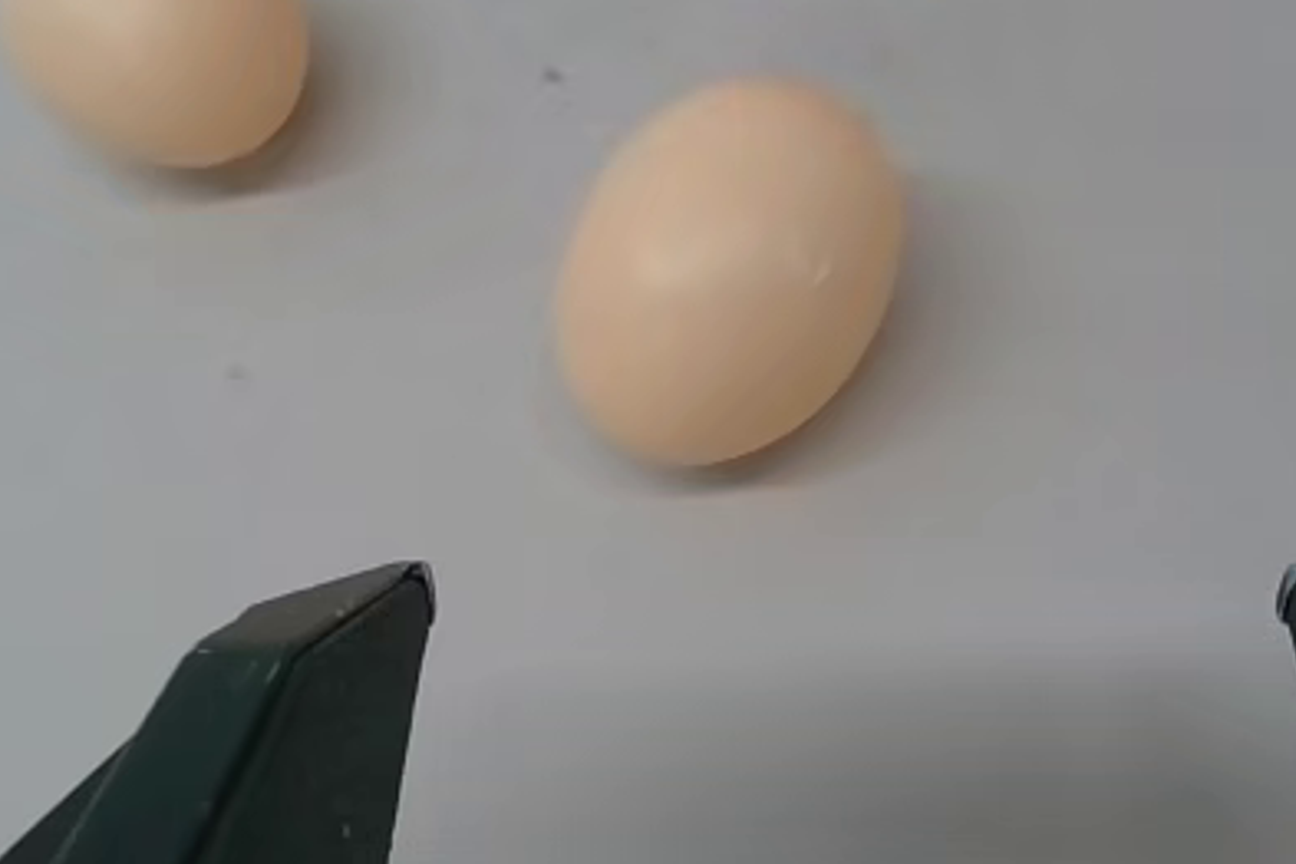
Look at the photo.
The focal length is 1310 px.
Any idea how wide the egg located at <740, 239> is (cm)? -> The true width of the egg located at <740, 239> is 3.6 cm.
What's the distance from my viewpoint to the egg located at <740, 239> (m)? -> Looking through the camera, the egg located at <740, 239> is about 0.140 m away.
